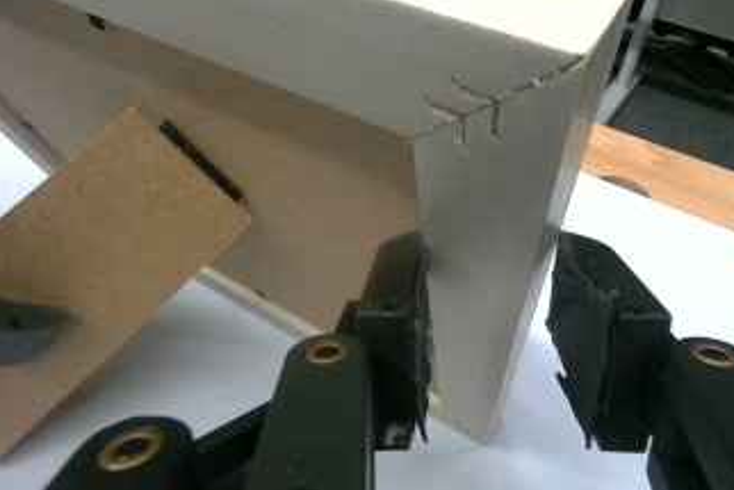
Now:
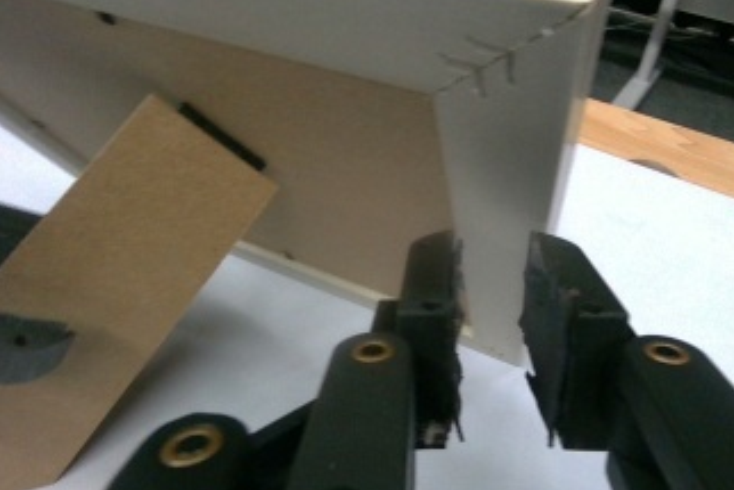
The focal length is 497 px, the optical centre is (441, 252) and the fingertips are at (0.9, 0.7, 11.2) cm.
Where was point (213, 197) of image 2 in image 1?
[184, 218]
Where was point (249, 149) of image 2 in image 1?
[227, 177]
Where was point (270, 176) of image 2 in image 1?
[245, 208]
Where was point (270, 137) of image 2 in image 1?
[248, 167]
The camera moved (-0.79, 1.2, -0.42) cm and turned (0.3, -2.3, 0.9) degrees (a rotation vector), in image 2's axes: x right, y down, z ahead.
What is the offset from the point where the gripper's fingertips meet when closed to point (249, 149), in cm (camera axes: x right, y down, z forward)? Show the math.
In image 1: (227, 177)
Lens distortion: small
Corrected for the turn = (227, 177) rotated by (-0.3, 2.3, -0.9) degrees = (249, 184)
Shift in y = 184 - 149 = 35 px
Pixels from centre = 184 - 252 = -68 px
Depth = (focal length * move down - pixels from centre * move ahead) / shift = (497 * 1.2 - (-68) * (-0.42)) / 35 = (596.4 - 28.56) / 35 = 567.84 / 35 = 16.2 cm
Right of the camera = (x - centre x) * depth / focal length = (249 - 441) * 16.2 / 497 = -6.3 cm
Down from the camera = (y - centre y) * depth / focal length = (149 - 252) * 16.2 / 497 = -3.4 cm
From the fingertips = (right, down, depth) - fingertips = (-6.3, -3.4, 16.2) - (0.9, 0.7, 11.2) = (-7.2, -4.1, 5.0) cm
If I closed now, would that point be between the fingertips? no
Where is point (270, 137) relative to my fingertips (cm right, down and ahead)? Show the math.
In image 1: (248, 167)
Lens distortion: small
Corrected for the turn = (248, 167) rotated by (-0.3, 2.3, -0.9) degrees = (270, 174)
Shift in y = 174 - 137 = 37 px
Pixels from centre = 174 - 252 = -78 px
Depth = (focal length * move down - pixels from centre * move ahead) / shift = (497 * 1.2 - (-78) * (-0.42)) / 37 = (596.4 - 32.76) / 37 = 563.64 / 37 = 15.2 cm
Right of the camera = (x - centre x) * depth / focal length = (270 - 441) * 15.2 / 497 = -5.2 cm
Down from the camera = (y - centre y) * depth / focal length = (137 - 252) * 15.2 / 497 = -3.5 cm
From the fingertips = (right, down, depth) - fingertips = (-5.2, -3.5, 15.2) - (0.9, 0.7, 11.2) = (-6.1, -4.2, 4.0) cm
If I closed now, would that point be between the fingertips? no
